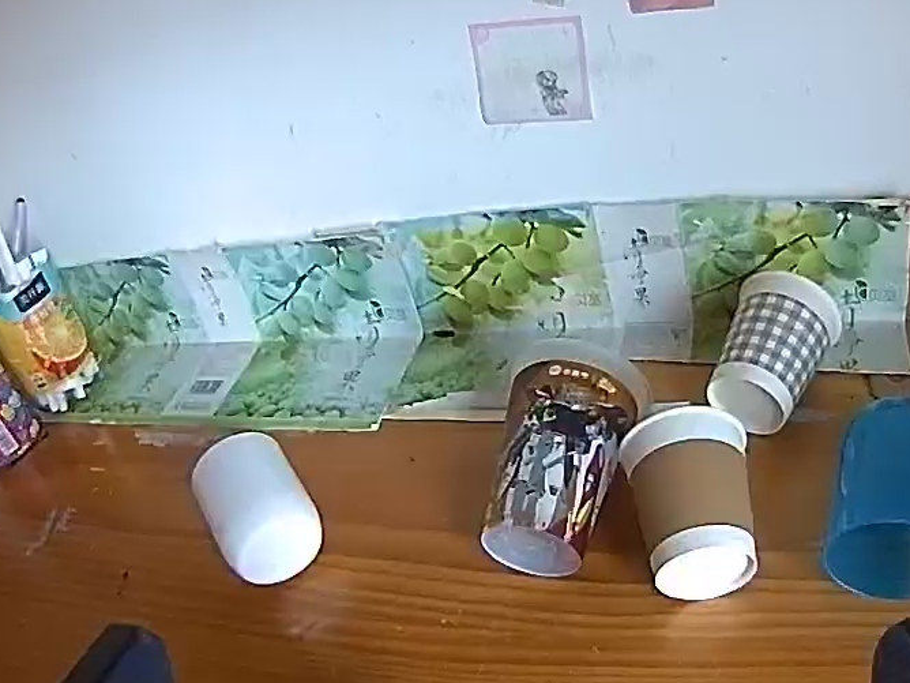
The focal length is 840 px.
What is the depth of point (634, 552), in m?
0.454
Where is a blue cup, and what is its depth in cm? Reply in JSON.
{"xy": [895, 506], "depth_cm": 36.5}
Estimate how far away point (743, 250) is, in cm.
54.1
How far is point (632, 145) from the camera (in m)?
0.514
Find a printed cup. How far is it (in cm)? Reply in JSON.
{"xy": [782, 327], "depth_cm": 48.2}
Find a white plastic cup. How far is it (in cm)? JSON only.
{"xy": [267, 530], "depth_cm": 45.7}
